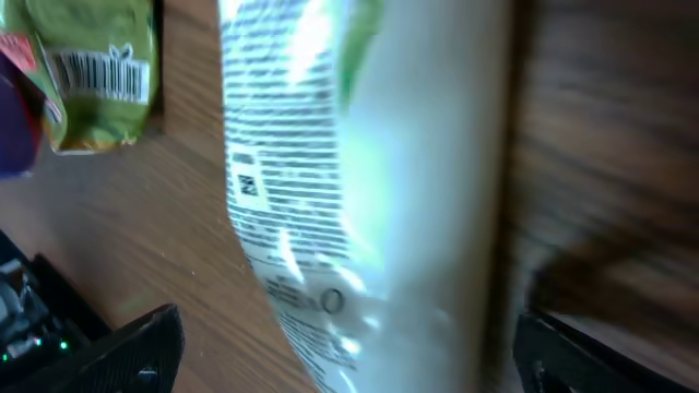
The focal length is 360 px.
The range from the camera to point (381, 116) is 6 centimeters.
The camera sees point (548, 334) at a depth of 8 centimeters.
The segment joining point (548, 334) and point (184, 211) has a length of 18 centimeters.
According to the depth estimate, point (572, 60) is 8 centimeters from the camera.
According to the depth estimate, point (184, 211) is 20 centimeters from the camera.
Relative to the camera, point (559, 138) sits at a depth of 8 centimeters.
